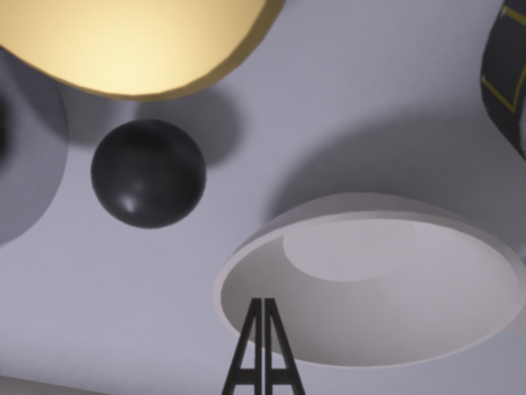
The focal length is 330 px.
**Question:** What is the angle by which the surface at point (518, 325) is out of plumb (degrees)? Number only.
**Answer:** 90

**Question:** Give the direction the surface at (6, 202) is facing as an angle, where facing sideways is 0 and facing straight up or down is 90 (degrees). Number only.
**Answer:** 0

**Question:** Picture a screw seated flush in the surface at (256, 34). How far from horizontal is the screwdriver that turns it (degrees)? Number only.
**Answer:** 45

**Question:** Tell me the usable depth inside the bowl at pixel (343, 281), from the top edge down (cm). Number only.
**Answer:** 3.7

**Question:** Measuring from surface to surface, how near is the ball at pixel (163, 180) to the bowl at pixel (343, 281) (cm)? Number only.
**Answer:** 2.2

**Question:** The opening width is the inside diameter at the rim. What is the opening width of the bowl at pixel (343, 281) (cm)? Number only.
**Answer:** 11.7

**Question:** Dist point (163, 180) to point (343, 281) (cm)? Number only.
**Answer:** 12.7

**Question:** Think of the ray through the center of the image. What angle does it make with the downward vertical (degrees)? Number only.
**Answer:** 43

